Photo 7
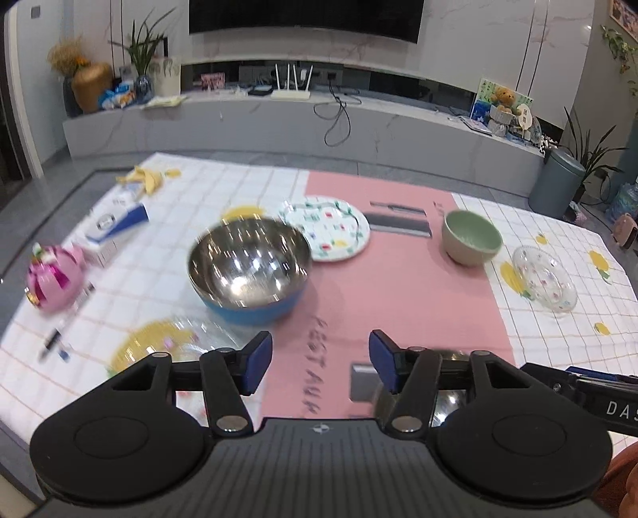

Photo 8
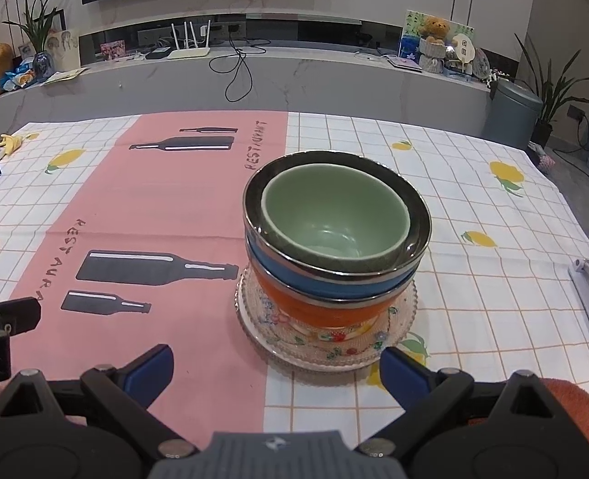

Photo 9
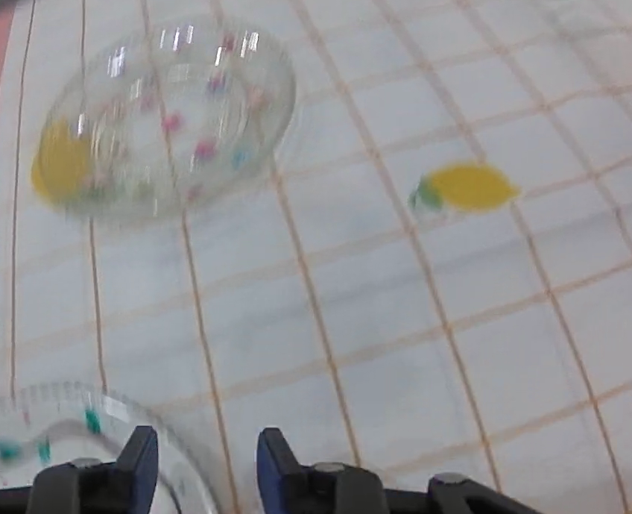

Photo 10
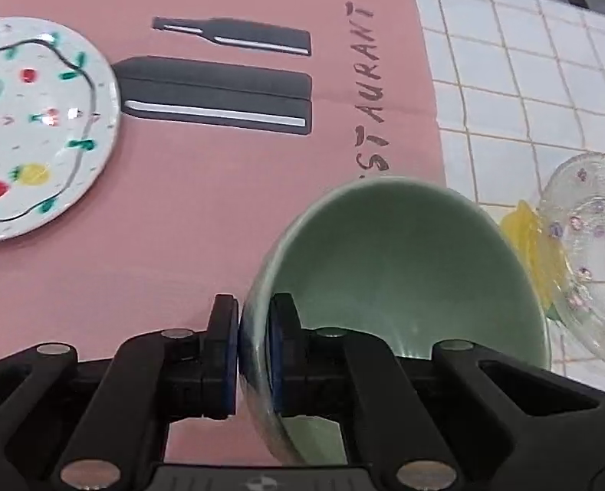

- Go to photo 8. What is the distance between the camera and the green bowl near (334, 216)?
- 25.0 cm
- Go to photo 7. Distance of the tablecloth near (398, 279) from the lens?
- 37.5 cm
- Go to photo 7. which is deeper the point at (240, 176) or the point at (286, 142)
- The point at (286, 142)
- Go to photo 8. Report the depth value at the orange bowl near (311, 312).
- 21.6 cm
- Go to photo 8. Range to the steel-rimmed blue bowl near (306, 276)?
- 19.3 cm
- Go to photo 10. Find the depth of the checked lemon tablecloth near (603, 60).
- 41.3 cm
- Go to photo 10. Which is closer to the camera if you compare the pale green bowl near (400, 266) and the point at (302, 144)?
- The pale green bowl near (400, 266)
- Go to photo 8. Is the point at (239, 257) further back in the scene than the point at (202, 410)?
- Yep
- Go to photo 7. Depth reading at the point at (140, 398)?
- 6.2 cm
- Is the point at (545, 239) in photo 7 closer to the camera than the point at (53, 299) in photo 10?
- Nope
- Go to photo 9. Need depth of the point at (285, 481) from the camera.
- 9.5 cm
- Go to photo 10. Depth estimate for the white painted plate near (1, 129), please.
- 27.3 cm
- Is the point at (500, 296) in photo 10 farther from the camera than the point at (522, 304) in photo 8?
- Nope
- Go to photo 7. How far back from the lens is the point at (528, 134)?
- 131.8 cm
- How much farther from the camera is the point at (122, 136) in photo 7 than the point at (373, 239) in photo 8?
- 116.7 cm
